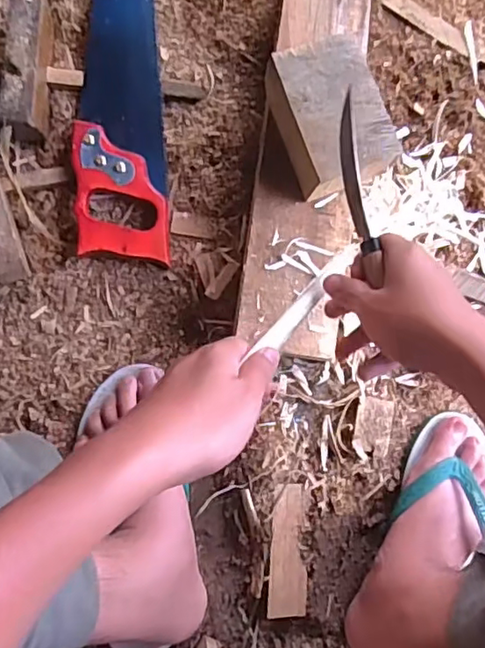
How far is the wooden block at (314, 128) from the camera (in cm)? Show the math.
Edges: (284, 50), (338, 191)
Physical size ≈ 13.9 cm
Apparent size = √((338 − 284)² + (191 − 50)²) = 151 px
Focal length ≈ 580 px
Depth = focal length × physical size / apparent size = 580 × 13.9 / 151 = 53.4 cm
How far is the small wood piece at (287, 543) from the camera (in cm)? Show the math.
Edges: (287, 484), (286, 618)
Physical size ≈ 13.3 cm
Apparent size = √((287 − 286)² + (618 − 484)²) = 134 px
Depth = focal length × physical size / apparent size = 580 × 13.3 / 134 = 57.6 cm
